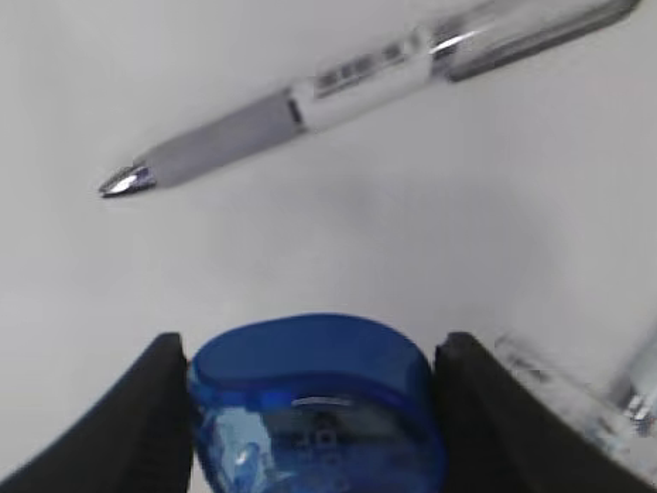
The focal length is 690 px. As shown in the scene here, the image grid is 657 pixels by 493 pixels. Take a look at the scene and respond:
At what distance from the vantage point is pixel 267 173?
17.7cm

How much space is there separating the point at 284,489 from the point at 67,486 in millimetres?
41

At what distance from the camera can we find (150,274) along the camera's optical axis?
190mm

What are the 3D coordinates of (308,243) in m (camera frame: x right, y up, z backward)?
(-0.005, 0.001, -0.183)

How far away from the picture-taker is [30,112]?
0.176 meters

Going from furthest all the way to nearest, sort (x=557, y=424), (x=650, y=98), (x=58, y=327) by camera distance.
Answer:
1. (x=58, y=327)
2. (x=650, y=98)
3. (x=557, y=424)

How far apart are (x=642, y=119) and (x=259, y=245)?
0.325 feet

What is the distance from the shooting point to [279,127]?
163mm

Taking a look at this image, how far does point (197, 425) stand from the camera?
0.110 metres

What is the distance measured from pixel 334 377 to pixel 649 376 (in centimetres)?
11.1

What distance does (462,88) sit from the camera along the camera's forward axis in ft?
0.541

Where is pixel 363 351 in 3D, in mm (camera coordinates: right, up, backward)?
(6, -16, -111)

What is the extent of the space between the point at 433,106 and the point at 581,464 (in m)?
0.105

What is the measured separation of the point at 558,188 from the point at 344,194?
5.3 centimetres

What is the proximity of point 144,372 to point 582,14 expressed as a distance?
117 millimetres

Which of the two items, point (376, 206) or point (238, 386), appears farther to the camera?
point (376, 206)

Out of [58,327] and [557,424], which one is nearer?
[557,424]

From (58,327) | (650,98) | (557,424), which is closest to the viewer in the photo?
(557,424)

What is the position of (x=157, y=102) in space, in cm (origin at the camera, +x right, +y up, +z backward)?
(-4.3, 3.6, -17.2)

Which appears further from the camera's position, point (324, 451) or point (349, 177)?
point (349, 177)

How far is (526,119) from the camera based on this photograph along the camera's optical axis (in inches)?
6.55

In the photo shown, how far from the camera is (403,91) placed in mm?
160

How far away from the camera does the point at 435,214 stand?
177mm
